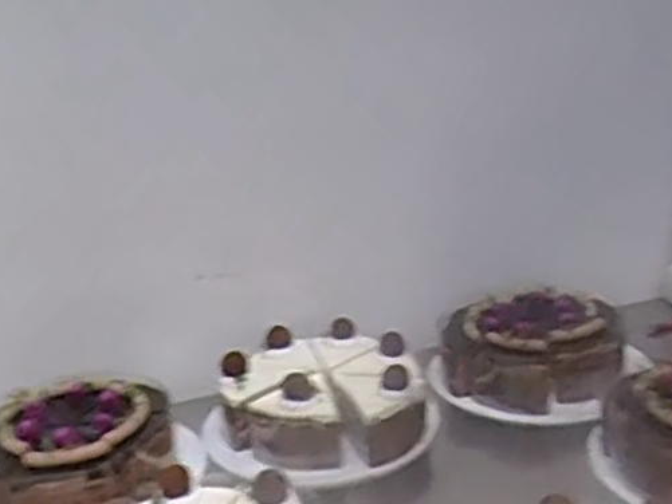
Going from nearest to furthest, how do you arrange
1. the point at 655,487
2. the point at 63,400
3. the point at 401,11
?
1. the point at 655,487
2. the point at 63,400
3. the point at 401,11

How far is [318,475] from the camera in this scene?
29.02 inches

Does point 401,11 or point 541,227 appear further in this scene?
point 541,227

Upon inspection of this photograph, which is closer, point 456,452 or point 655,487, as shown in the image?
point 655,487

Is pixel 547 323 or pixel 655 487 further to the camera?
pixel 547 323

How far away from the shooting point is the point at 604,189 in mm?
938

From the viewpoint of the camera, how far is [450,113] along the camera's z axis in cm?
96.0

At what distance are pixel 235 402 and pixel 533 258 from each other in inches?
18.73

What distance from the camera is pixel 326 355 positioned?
2.718ft

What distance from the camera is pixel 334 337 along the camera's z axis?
2.741 feet

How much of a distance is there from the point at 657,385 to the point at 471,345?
179 millimetres

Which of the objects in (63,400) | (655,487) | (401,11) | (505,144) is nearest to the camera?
(655,487)

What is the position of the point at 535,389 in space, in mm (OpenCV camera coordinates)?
(177, 122, 798)

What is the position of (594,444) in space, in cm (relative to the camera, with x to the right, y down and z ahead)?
(21.7, 16.1, 75.3)

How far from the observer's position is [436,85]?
926 millimetres

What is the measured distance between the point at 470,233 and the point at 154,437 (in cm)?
52.0

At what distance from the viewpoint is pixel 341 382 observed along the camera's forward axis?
77.1 cm

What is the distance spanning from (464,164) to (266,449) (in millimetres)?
423

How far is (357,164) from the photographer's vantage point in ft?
3.613

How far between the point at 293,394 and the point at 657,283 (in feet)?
1.689

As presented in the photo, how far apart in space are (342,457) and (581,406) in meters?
0.220

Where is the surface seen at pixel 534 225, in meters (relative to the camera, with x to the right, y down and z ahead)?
(0.231, -0.030, 1.046)

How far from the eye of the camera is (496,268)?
114.2cm
